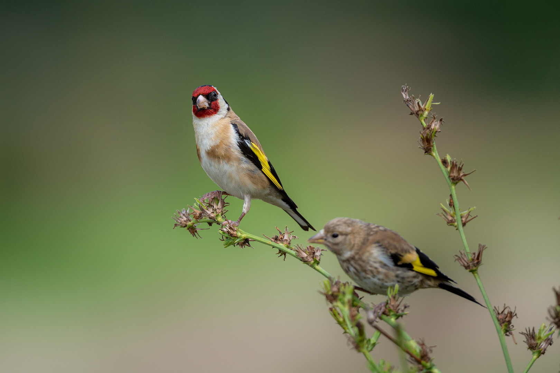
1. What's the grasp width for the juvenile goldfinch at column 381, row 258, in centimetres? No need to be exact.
4 centimetres
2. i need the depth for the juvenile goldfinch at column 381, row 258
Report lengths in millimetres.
468 millimetres
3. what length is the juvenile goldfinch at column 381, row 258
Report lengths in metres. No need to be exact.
0.12 metres
